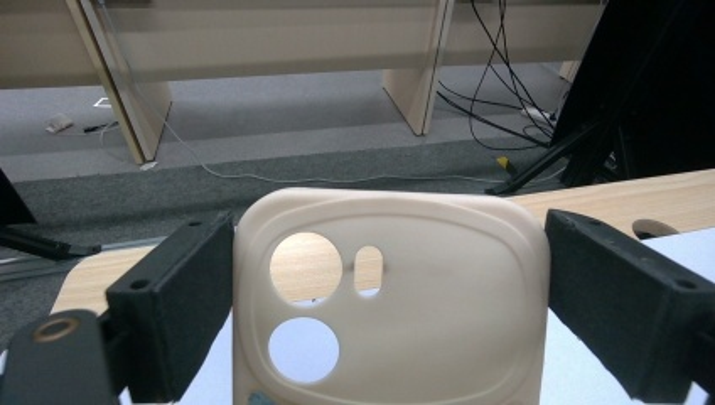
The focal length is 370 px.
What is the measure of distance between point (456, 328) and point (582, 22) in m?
1.793

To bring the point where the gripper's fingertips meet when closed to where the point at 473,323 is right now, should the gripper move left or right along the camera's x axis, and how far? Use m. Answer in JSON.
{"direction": "right", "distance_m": 0.019}

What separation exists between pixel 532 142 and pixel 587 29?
494 millimetres

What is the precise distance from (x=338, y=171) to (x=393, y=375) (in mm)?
1398

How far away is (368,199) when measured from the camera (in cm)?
9.0

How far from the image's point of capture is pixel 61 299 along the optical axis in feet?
0.957

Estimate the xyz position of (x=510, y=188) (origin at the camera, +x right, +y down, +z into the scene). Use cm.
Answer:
(56.6, -5.5, 135.4)

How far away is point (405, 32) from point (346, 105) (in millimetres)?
591

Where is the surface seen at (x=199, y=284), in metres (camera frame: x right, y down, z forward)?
(-0.033, 0.017, 0.076)

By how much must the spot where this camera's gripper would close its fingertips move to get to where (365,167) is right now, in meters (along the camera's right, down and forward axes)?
(0.022, -0.151, 1.388)

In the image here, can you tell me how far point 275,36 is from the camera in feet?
4.325

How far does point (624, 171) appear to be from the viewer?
1.220 meters

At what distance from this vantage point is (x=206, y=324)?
7.9cm

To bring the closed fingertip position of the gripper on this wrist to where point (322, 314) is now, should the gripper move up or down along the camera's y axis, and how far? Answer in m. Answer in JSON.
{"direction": "down", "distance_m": 0.021}

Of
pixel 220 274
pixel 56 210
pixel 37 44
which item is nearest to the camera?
pixel 220 274

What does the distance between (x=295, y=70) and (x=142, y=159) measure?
2.338 feet

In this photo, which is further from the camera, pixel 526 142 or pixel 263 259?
pixel 526 142

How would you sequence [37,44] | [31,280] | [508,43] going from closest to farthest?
[31,280] < [37,44] < [508,43]

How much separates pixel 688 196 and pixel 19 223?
1.671m

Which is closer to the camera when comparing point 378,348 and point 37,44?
point 378,348

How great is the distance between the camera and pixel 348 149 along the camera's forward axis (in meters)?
1.595

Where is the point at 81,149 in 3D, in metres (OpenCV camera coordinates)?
(-1.155, -0.225, 1.521)

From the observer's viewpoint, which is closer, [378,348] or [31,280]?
[378,348]

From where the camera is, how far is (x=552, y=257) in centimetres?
9.2

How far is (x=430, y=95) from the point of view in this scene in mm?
1576

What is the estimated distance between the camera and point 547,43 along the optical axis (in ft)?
4.884

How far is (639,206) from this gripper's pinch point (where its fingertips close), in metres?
0.424
